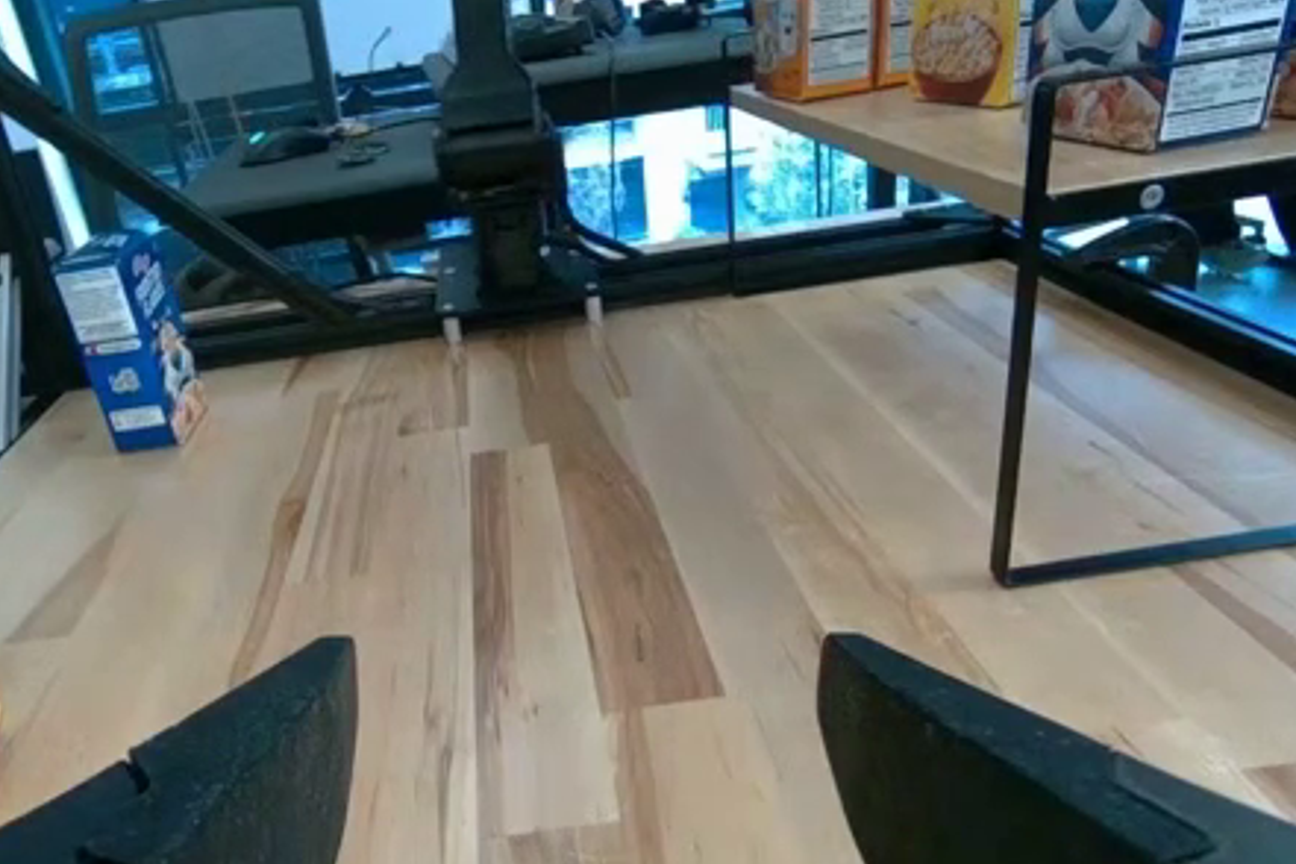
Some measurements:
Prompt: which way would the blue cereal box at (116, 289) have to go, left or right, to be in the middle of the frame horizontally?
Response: right

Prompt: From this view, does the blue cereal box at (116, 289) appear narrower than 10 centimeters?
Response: yes

